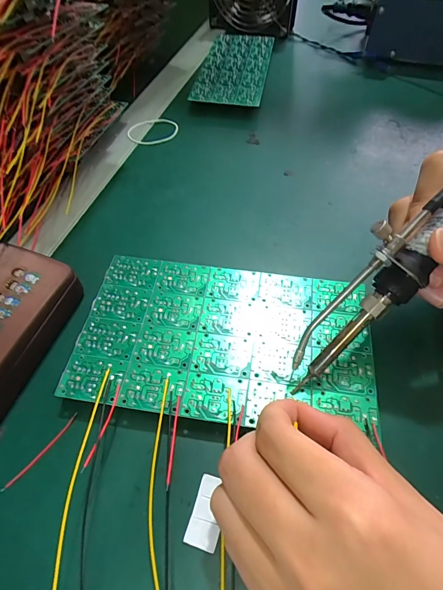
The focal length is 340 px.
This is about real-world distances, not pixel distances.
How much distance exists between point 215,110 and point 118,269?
0.227 m

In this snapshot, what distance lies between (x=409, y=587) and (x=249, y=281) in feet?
0.545

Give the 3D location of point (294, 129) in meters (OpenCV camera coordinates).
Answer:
(0.076, -0.173, 0.353)

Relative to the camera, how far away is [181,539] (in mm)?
161

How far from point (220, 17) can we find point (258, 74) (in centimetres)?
31.3

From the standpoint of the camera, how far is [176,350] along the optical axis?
0.202 meters

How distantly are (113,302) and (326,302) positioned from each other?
0.138 m

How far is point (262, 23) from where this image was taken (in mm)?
468

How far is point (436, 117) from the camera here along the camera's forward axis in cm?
36.3

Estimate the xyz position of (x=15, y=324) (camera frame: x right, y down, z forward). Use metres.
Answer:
(-0.117, 0.017, 0.192)

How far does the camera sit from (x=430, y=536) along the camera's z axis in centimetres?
10.9

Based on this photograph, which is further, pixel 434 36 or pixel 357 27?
pixel 357 27

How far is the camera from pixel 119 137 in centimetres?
34.9

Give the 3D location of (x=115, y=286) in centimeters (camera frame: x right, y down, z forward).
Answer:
(-7.1, -0.6, 22.8)

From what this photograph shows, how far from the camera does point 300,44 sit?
469 mm

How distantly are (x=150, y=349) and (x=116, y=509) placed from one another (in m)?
0.082

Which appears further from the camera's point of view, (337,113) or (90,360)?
(337,113)

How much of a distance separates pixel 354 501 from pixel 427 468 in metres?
0.102

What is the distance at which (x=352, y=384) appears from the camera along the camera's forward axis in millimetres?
189

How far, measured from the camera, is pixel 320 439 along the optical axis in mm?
156

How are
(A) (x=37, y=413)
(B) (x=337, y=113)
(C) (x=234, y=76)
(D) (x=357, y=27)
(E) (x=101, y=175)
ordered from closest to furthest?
(A) (x=37, y=413), (E) (x=101, y=175), (B) (x=337, y=113), (D) (x=357, y=27), (C) (x=234, y=76)

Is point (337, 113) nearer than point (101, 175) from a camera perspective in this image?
No

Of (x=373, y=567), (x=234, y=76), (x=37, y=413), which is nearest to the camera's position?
(x=373, y=567)
